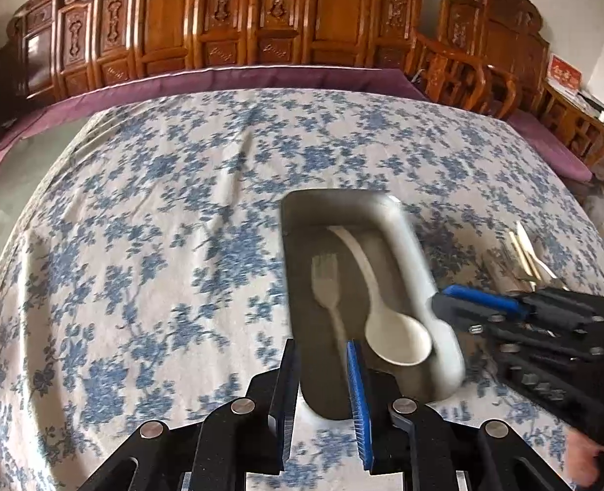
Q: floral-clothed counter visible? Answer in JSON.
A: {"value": true}
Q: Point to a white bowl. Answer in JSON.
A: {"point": null}
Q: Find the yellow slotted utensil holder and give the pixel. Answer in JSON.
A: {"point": null}
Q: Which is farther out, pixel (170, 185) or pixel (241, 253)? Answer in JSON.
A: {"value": "pixel (170, 185)"}
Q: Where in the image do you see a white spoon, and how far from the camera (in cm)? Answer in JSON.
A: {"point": [389, 318], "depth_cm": 25.1}
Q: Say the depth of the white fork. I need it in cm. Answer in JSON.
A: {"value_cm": 28.2}
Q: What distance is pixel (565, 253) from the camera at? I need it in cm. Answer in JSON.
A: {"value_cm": 35.2}
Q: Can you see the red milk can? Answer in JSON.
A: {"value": false}
